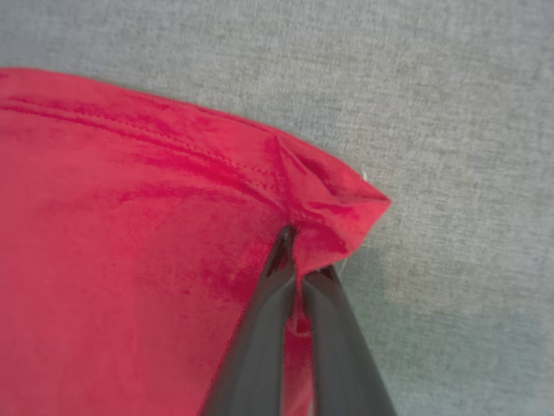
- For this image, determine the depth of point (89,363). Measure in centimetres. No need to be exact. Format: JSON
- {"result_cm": 11}
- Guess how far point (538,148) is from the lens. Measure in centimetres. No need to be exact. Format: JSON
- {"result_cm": 9}
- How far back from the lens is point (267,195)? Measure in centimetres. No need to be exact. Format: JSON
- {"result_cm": 10}
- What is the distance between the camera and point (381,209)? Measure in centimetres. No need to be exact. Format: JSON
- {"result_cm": 9}
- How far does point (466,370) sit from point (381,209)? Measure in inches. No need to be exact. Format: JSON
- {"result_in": 3}
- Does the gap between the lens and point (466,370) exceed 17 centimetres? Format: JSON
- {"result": false}
